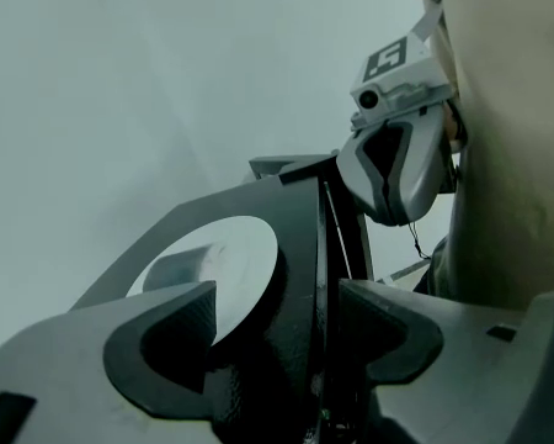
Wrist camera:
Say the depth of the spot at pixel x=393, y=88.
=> roughly 11.5 cm
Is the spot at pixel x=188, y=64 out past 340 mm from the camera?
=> yes
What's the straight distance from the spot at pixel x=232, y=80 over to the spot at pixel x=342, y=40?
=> roughly 41.4 cm
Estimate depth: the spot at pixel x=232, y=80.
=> roughly 48.6 cm
